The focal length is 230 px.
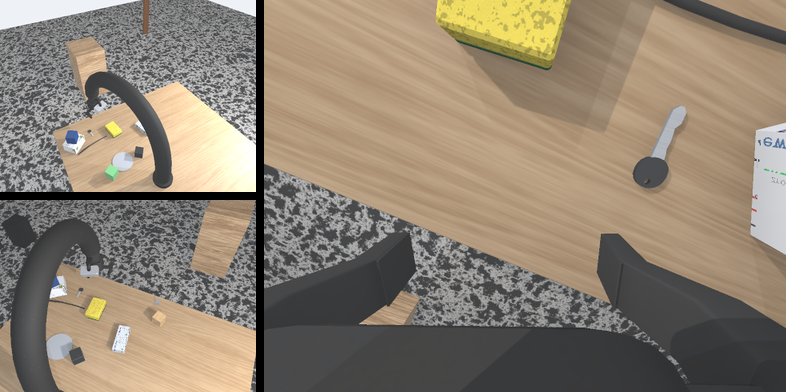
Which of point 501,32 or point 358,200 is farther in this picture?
point 358,200

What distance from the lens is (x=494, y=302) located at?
4.597 feet

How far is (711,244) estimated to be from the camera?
161mm

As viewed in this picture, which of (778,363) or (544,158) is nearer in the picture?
(778,363)

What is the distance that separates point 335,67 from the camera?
0.133 metres

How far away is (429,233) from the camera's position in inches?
49.37

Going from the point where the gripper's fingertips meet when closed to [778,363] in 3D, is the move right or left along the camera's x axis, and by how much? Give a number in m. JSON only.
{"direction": "right", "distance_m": 0.052}

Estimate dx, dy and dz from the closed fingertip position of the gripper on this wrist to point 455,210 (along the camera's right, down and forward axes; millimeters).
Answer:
(-42, -13, 67)

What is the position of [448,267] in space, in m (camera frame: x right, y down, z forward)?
(-0.449, 0.420, 1.328)

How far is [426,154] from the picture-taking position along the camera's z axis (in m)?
0.148

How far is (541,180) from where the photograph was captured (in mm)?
151

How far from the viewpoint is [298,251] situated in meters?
1.340

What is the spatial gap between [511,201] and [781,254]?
196 millimetres

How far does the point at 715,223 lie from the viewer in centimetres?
15.5

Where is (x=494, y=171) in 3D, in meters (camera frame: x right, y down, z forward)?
(-0.020, -0.017, 0.150)

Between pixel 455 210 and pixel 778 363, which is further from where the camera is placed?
pixel 455 210

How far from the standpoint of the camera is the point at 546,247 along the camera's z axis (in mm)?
168

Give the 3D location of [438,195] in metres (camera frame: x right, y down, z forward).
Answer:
(-0.060, 0.000, 0.158)

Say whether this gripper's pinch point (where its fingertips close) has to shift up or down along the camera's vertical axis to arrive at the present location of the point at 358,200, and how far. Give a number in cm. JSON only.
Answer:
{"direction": "up", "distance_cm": 2.0}

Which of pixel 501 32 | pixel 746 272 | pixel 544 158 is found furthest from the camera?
pixel 746 272

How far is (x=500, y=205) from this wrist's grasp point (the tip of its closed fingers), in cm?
6.7

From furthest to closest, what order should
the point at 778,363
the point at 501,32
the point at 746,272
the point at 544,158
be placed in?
the point at 746,272
the point at 544,158
the point at 501,32
the point at 778,363

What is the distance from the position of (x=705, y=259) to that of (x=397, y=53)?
243 mm

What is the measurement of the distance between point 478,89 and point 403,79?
45 millimetres

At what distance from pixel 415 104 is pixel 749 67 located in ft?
0.625

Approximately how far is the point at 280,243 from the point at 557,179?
1899 millimetres

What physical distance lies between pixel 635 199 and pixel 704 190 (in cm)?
4.3
